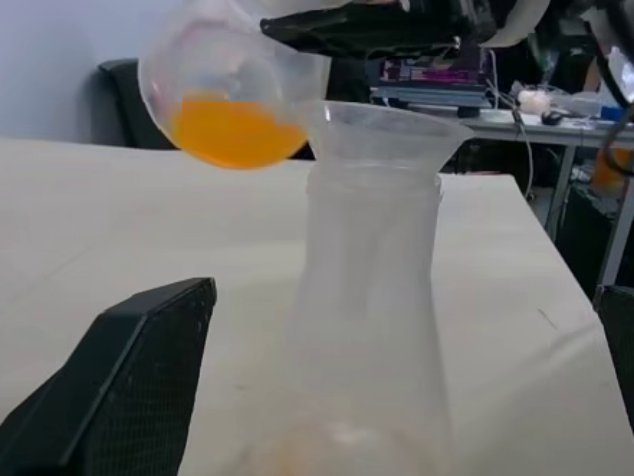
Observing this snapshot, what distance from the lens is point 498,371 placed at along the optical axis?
0.32m

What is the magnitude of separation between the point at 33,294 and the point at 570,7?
0.37 meters

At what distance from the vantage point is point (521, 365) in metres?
0.33

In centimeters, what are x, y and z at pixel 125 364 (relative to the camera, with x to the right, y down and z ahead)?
(-2.2, 1.5, 6.7)

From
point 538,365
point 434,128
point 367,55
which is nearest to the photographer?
point 434,128

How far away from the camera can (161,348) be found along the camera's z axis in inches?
3.01

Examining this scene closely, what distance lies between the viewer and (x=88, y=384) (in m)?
0.06

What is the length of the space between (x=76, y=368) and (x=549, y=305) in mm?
400

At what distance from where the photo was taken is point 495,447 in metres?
0.26

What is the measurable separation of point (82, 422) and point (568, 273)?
0.48 metres

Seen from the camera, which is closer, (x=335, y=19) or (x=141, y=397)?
(x=141, y=397)

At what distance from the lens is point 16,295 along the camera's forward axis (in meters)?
0.40

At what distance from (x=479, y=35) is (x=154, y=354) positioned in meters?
0.20

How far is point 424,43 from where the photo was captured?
23.0cm

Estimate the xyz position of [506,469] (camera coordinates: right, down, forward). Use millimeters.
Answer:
(85, 104, 243)

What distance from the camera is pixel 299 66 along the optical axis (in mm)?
255

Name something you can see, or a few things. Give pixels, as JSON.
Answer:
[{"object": "funnel", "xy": [381, 131]}, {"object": "bottle", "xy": [360, 337]}, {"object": "orange liquid", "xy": [237, 131]}, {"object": "counter", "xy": [36, 248]}, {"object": "clear flask", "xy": [226, 62]}]

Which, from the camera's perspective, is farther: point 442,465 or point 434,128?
point 442,465
